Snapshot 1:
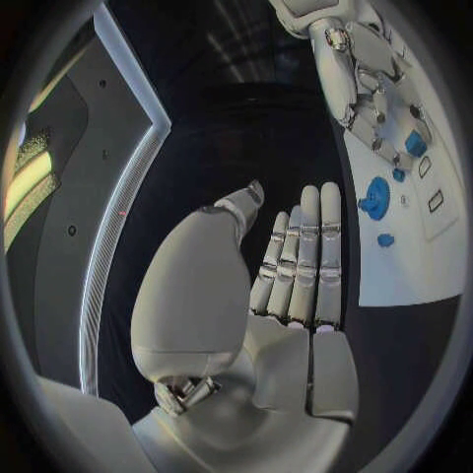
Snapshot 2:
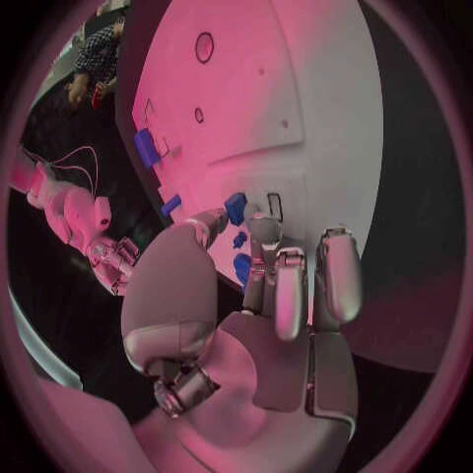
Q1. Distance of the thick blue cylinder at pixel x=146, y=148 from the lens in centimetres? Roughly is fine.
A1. 19 cm

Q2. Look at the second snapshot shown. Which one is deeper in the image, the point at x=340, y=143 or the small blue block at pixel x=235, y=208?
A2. the small blue block at pixel x=235, y=208

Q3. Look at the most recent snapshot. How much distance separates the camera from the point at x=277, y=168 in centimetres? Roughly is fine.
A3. 10 cm

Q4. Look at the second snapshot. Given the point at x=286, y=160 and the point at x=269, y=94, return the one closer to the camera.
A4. the point at x=269, y=94

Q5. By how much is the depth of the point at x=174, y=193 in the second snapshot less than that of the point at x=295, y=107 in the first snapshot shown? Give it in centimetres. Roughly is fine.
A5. 69 cm

